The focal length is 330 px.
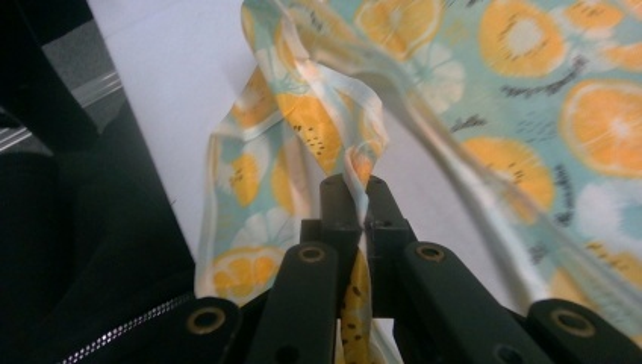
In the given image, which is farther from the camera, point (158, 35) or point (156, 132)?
point (158, 35)

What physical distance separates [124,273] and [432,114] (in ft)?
0.582

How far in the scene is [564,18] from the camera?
0.177 meters

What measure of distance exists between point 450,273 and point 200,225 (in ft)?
0.431

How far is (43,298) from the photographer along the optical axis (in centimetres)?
17.2

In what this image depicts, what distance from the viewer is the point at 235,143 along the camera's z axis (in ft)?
0.589

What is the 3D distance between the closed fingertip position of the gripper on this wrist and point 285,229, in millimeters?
51

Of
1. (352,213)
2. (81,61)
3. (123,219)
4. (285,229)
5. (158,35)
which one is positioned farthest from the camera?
(81,61)

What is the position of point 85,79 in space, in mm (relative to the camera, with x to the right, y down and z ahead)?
(-800, -347, 1112)

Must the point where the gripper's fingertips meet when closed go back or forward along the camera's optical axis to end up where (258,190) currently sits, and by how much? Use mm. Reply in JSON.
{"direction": "forward", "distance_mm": 53}

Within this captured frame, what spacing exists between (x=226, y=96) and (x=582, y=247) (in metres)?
0.193

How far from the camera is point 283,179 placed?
0.545 ft

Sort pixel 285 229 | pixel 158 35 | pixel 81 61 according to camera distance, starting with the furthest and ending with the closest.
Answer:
pixel 81 61 > pixel 158 35 > pixel 285 229

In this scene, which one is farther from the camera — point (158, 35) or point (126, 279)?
point (158, 35)

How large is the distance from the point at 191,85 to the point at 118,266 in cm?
11.2

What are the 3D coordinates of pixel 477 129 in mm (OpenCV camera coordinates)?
(79, -26, 164)

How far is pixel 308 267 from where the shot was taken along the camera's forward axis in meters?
0.067

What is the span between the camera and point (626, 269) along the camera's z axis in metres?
0.131

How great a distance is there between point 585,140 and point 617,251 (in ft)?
0.172

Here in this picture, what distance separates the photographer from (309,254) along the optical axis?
0.074 meters

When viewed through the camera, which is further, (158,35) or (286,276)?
(158,35)

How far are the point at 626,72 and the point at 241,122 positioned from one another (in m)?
0.200

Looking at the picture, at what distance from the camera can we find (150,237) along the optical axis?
178 millimetres

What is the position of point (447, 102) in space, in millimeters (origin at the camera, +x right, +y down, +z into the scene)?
(66, -41, 171)

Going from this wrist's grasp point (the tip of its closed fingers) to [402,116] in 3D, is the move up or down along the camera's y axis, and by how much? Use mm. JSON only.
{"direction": "up", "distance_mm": 41}

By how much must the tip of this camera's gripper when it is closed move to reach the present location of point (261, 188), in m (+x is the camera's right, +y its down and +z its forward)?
(-0.038, -0.003, 0.053)

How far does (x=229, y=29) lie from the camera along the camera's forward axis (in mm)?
221
